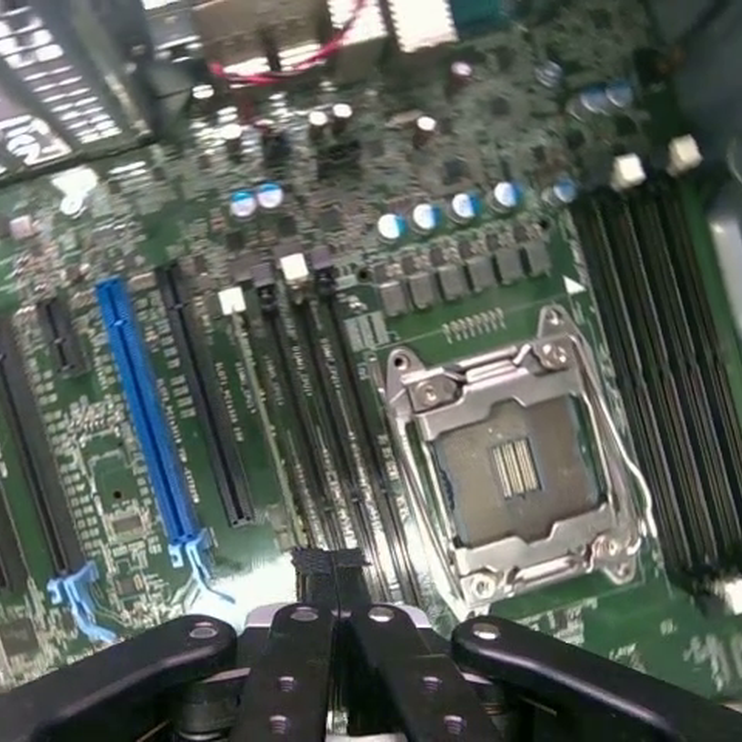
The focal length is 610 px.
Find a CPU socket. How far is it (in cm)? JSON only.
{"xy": [520, 493], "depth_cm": 21.3}
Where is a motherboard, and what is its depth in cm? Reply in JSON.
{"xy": [396, 313], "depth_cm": 20.8}
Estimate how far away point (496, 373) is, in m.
0.208
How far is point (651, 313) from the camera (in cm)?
21.5
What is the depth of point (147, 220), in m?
0.209
